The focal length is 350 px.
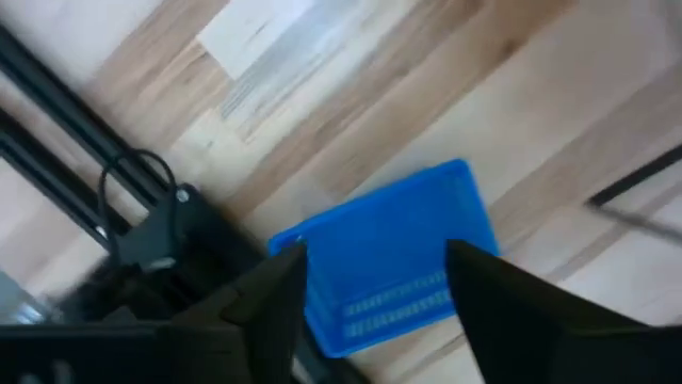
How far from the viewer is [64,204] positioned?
0.290 m

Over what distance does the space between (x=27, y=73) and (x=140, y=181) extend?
117 mm

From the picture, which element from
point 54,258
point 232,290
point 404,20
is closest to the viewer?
point 232,290

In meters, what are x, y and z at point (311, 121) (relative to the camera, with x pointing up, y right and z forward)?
(0.062, -0.027, 0.286)

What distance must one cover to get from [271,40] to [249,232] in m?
0.162

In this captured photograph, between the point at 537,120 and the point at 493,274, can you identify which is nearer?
the point at 493,274

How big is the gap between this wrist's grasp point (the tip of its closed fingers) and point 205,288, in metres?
0.190

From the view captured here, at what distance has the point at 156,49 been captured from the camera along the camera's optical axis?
27.2 cm

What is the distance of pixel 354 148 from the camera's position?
0.292 m

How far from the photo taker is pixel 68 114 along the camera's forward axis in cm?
27.3

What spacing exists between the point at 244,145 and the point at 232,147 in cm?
1.0

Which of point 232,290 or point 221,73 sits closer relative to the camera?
point 232,290

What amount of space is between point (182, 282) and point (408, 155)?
200mm

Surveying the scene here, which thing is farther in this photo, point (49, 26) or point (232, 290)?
point (49, 26)

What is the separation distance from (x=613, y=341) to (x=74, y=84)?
1.193ft

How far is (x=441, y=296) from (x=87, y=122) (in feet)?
1.060

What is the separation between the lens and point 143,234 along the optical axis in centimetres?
27.9

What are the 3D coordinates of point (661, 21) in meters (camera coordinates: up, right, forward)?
(0.135, 0.248, 0.267)

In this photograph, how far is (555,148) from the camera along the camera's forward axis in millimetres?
290

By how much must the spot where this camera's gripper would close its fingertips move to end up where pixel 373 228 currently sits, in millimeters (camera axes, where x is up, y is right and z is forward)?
(-10, 16, 197)

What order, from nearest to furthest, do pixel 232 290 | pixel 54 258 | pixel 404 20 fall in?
pixel 232 290 < pixel 404 20 < pixel 54 258

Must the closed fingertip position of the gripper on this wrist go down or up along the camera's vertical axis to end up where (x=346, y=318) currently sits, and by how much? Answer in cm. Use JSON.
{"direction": "down", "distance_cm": 8.9}

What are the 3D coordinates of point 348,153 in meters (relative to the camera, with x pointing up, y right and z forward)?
(0.036, 0.004, 0.292)

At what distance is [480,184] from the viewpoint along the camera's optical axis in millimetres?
298

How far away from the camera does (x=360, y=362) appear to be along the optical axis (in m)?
0.345

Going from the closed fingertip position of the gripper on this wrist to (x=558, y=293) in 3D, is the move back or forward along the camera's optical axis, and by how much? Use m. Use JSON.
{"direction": "back", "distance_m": 0.041}

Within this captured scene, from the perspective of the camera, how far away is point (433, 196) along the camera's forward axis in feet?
0.982
